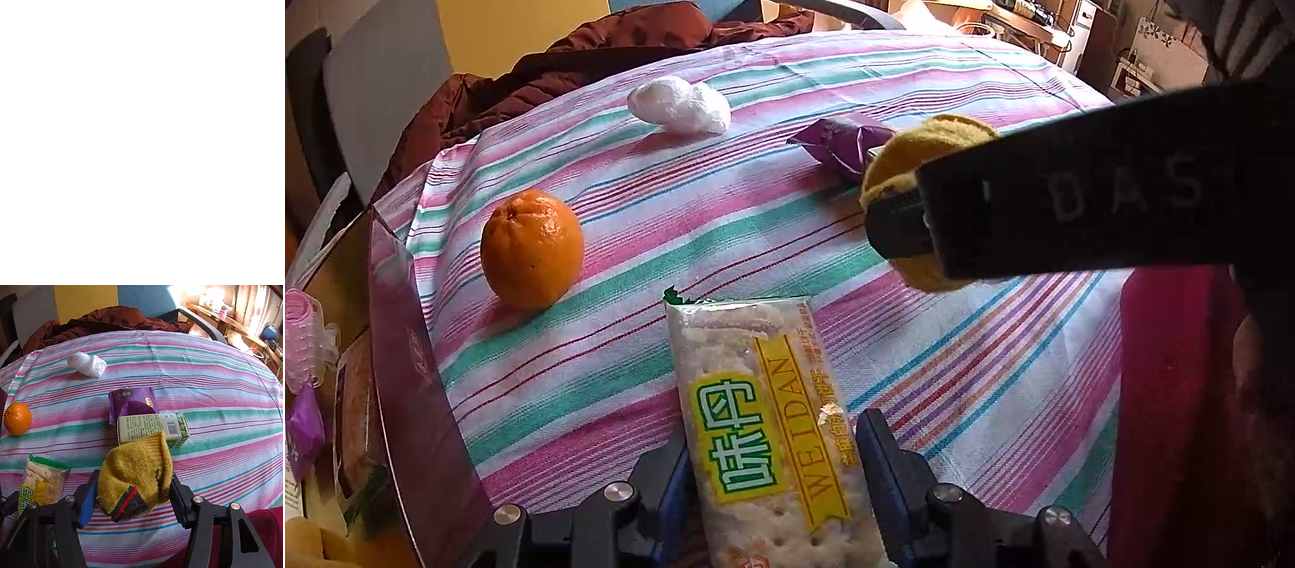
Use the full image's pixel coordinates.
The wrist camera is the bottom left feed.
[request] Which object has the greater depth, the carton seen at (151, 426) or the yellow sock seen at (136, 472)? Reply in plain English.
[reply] I think the carton.
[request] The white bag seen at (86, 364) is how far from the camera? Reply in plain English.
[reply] It's about 18.5cm away.
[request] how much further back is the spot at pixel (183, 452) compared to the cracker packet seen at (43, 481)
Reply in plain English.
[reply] I'd say 4.8cm.
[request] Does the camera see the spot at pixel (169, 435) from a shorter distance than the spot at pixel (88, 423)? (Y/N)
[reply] Y.
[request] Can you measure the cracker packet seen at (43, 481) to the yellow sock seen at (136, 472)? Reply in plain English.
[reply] Straight line: 10.5cm.
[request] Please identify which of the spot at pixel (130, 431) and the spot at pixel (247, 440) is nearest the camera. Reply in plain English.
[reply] The spot at pixel (130, 431), by the look of it.
